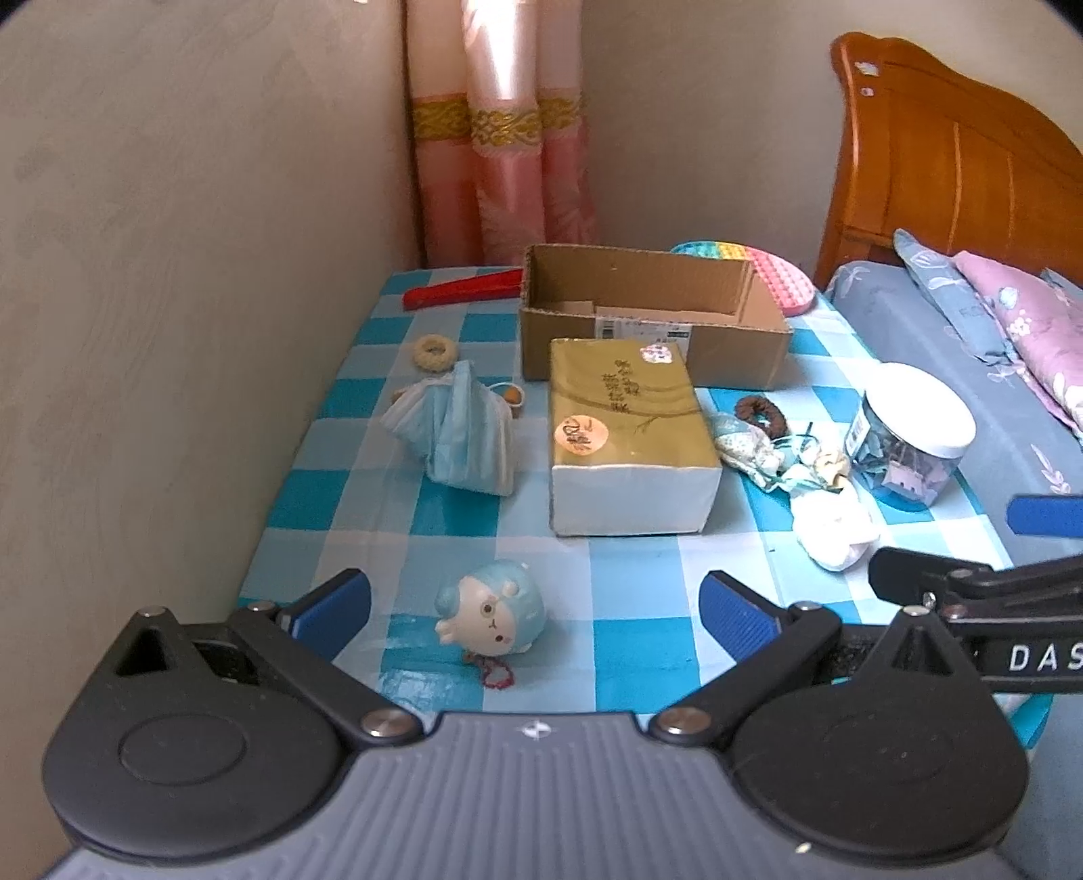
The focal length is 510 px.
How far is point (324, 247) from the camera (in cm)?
39.6
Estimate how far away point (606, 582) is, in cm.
28.2
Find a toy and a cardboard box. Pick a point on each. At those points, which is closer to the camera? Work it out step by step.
Toy: at (494, 612), depth ~ 22.3 cm
Cardboard box: at (716, 310), depth ~ 49.5 cm
Depths: 22.3 < 49.5
Closer: toy
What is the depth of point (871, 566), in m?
0.15
